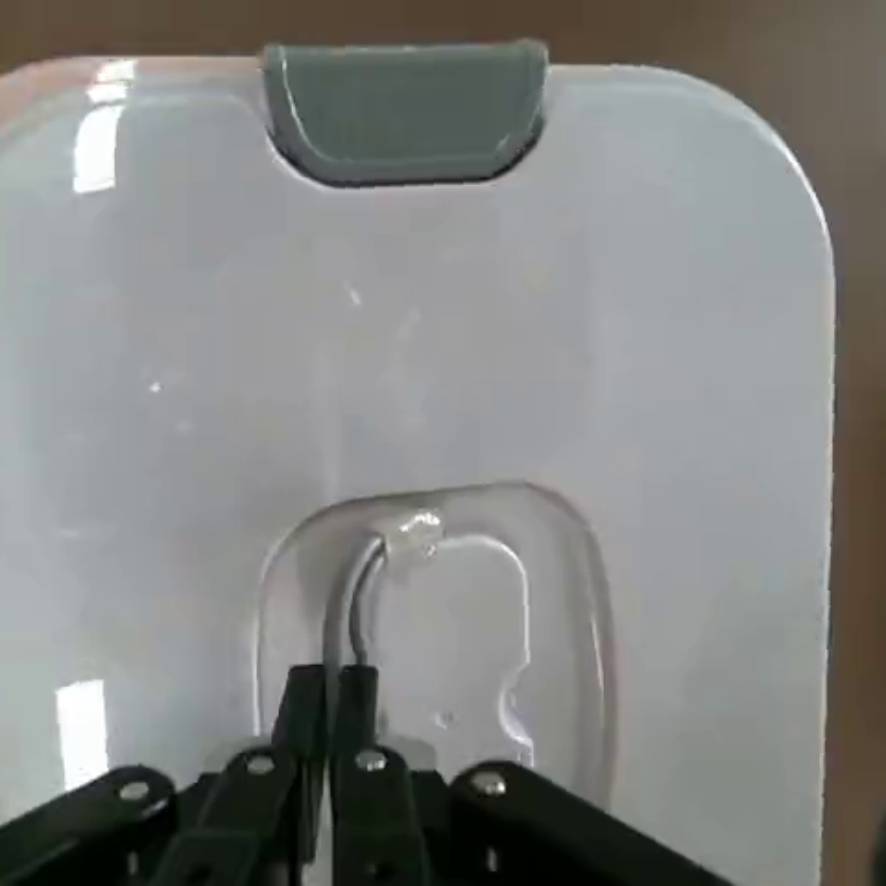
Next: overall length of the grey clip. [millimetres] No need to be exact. 64
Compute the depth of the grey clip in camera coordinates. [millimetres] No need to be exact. 165
